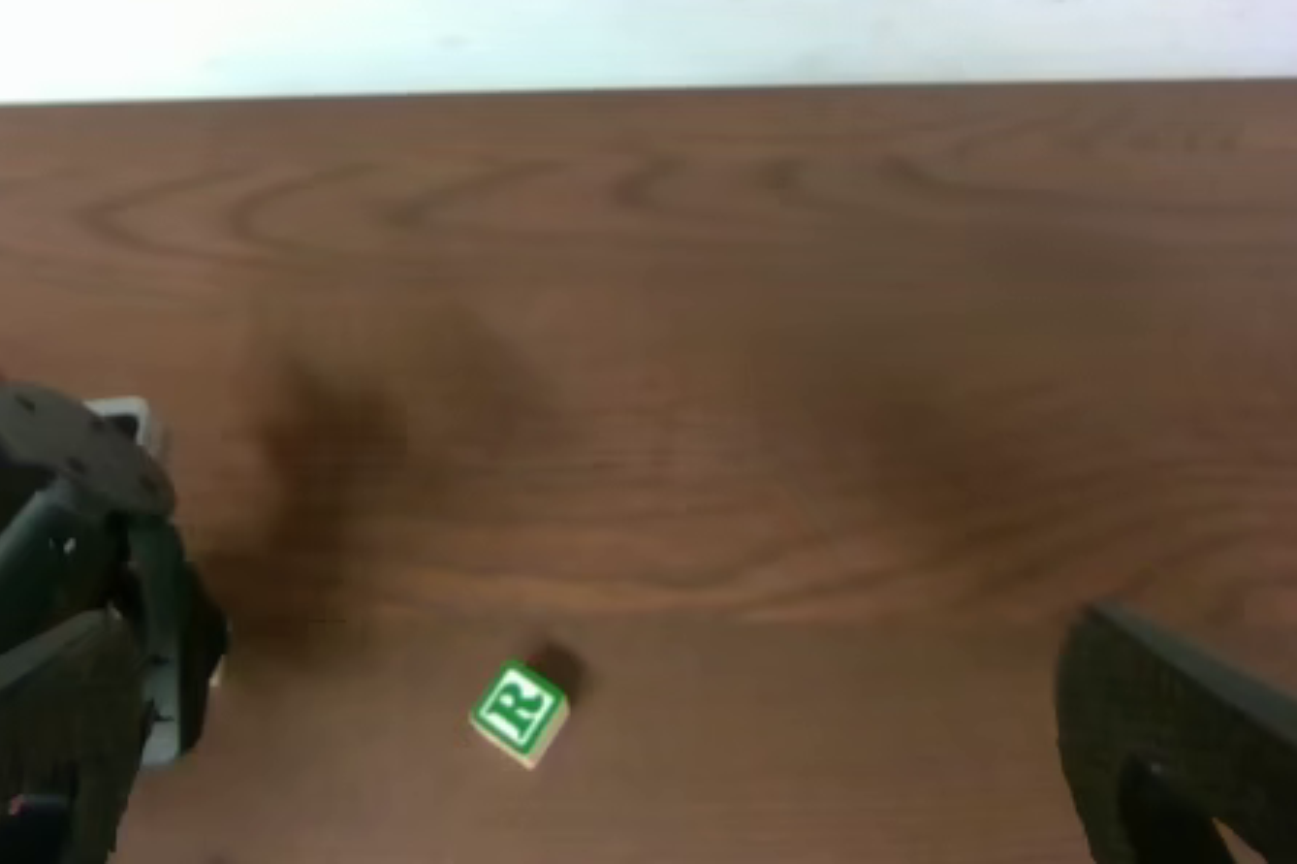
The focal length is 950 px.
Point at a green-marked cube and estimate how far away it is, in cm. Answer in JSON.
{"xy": [519, 717], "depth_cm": 38.8}
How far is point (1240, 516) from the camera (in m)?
0.447
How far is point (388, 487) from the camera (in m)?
0.481
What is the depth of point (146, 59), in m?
0.648
